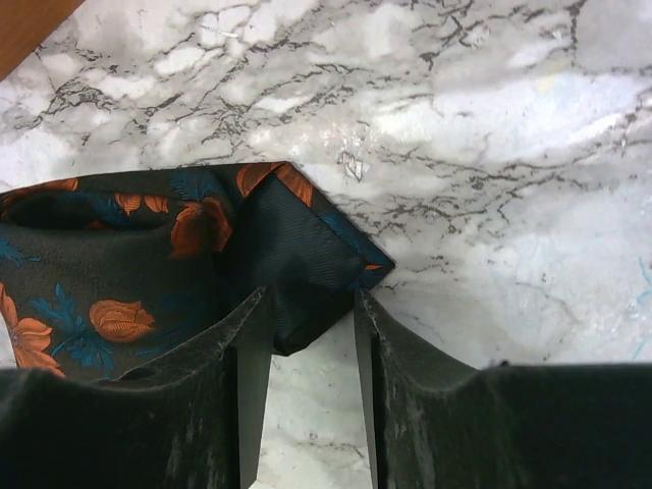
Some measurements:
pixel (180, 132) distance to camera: 17 cm
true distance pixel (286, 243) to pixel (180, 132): 7 cm
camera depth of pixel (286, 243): 15 cm
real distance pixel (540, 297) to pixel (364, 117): 8 cm
